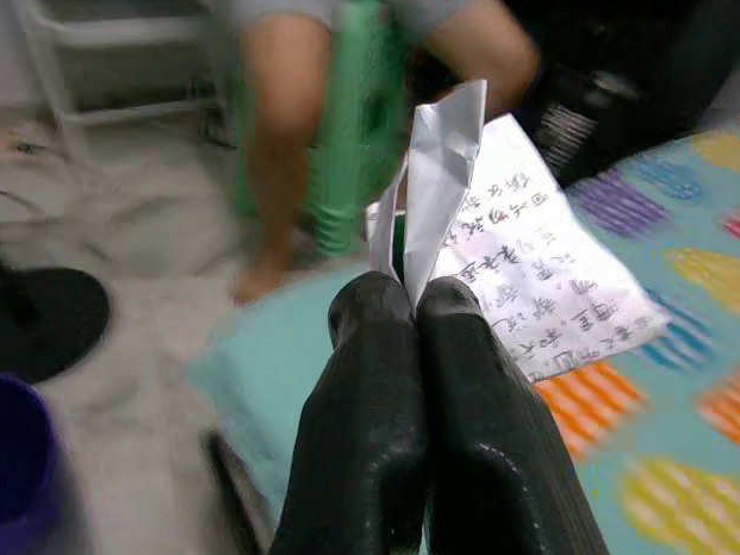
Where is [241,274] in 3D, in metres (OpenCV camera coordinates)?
(-0.266, -0.005, 1.004)

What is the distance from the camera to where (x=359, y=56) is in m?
0.891

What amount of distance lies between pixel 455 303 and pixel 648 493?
398 millimetres

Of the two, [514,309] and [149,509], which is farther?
[149,509]

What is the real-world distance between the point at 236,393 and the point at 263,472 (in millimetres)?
67

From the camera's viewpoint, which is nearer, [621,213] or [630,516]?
[630,516]

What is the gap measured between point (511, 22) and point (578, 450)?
785 millimetres

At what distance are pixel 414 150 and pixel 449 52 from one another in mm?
902

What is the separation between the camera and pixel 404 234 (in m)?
0.107

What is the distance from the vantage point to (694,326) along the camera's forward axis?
535mm

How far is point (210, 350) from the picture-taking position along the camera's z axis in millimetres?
400

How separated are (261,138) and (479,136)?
2.463ft

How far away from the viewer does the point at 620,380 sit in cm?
46.2

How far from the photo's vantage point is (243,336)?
0.416 meters

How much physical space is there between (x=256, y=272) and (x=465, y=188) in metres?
0.940

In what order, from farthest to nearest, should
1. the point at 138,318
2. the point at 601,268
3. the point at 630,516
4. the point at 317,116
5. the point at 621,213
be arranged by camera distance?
the point at 138,318
the point at 317,116
the point at 621,213
the point at 630,516
the point at 601,268

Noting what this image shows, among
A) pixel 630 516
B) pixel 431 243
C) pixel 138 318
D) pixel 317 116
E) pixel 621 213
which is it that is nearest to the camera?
pixel 431 243

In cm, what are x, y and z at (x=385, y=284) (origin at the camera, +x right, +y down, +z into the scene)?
(0.3, 0.1, 8.5)

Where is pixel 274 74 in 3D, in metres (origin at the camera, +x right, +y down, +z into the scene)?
(-0.151, -0.322, 0.767)

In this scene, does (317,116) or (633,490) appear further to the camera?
(317,116)

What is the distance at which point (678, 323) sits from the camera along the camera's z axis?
1.759 feet

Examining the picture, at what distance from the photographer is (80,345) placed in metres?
0.900

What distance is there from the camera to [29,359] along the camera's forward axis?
871mm
